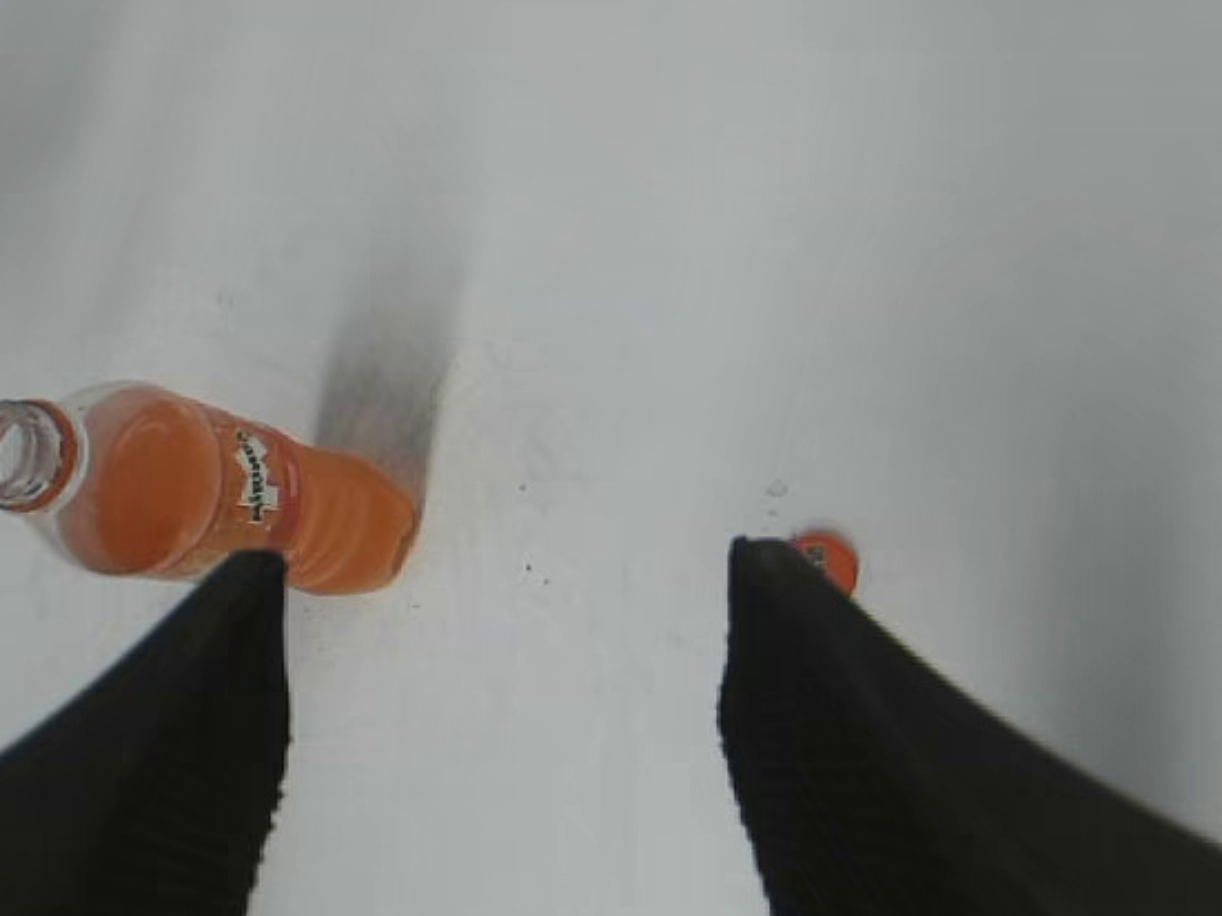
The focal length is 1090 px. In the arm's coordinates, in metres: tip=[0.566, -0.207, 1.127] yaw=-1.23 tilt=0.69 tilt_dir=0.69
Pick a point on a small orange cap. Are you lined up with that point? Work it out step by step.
Small orange cap: at (839, 555)
Spot straight below the gripper: (723, 638)
Offset right in the image: about 0.048 m
Offset up in the image: about 0.032 m
Image right, in the arm's axes = (cos(yaw), sin(yaw)) = (cos(-1.23), sin(-1.23)) = (0.334, -0.942)
Image up, in the arm's axes = (-sin(yaw), cos(yaw)) = (0.942, 0.334)
Move = offset right * image right + offset up * image up = 0.048 * (0.334, -0.942) + 0.032 * (0.942, 0.334) = (0.046, -0.035) m
Target = tip + move = (0.566, -0.207) + (0.046, -0.035) = (0.612, -0.242) m
Distance to move = sqrt(0.046^2 + (-0.035)^2) = 0.058 m
Lined up (within 0.02 m)? 0.058 >= 0.02, so no
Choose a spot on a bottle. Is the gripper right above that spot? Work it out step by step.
Bottle: at (140, 477)
Spot straight below the gripper: (723, 638)
Offset right in the image: about -0.152 m
Offset up in the image: about 0.047 m
Image right, in the arm's axes = (cos(yaw), sin(yaw)) = (cos(-1.23), sin(-1.23)) = (0.334, -0.942)
Image up, in the arm's axes = (-sin(yaw), cos(yaw)) = (0.942, 0.334)
Move = offset right * image right + offset up * image up = -0.152 * (0.334, -0.942) + 0.047 * (0.942, 0.334) = (-0.006, 0.159) m
Target = tip + move = (0.566, -0.207) + (-0.006, 0.159) = (0.560, -0.048) m
Distance to move = sqrt((-0.006)^2 + 0.159^2) = 0.159 m
Lined up (within 0.02 m)? 0.159 >= 0.02, so no
